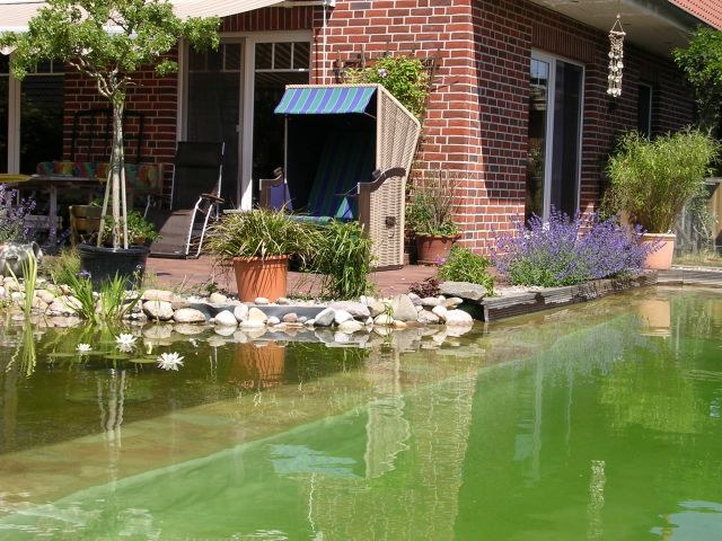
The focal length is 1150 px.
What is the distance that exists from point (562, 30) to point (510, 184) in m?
2.29

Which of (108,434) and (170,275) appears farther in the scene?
(170,275)

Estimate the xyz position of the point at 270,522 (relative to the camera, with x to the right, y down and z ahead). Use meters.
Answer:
(-0.30, 0.84, 3.85)

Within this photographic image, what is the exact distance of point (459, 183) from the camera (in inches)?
471

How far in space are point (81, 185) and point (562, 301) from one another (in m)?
5.23

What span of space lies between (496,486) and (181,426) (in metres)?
1.57

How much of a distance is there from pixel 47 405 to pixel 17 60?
14.3 feet

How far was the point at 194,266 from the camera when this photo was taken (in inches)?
431

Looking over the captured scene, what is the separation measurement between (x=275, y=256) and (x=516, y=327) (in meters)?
1.93

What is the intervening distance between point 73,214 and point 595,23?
700 centimetres

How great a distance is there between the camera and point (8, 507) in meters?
3.90

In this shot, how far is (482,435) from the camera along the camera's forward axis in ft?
16.9

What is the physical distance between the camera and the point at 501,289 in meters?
10.1

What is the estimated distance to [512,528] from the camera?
3854 millimetres

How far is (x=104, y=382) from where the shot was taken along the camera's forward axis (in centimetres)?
611

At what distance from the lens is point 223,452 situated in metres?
4.75

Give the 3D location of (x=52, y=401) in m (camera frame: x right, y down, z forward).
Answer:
(-1.50, 0.64, 5.59)

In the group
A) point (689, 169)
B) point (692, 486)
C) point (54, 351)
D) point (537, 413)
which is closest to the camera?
point (692, 486)

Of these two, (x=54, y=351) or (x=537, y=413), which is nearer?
(x=537, y=413)

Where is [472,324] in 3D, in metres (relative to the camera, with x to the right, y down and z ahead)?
(0.86, 0.41, 8.87)

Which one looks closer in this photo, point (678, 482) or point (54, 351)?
point (678, 482)

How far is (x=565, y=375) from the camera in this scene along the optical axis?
673 cm

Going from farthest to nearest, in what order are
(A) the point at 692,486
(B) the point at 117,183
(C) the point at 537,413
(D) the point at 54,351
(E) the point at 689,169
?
1. (E) the point at 689,169
2. (B) the point at 117,183
3. (D) the point at 54,351
4. (C) the point at 537,413
5. (A) the point at 692,486
